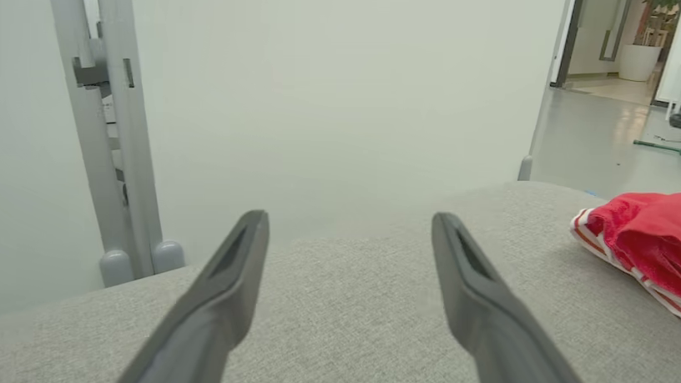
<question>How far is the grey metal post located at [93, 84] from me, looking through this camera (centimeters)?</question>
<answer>50.6cm</answer>
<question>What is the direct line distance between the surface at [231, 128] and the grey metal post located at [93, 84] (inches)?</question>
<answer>7.3in</answer>
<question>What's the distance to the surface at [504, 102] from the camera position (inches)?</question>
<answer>38.2in</answer>
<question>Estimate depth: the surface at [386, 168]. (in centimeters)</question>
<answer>82.6cm</answer>
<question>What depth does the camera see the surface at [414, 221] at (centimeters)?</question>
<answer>43.3cm</answer>
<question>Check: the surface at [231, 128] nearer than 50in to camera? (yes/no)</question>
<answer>Yes</answer>
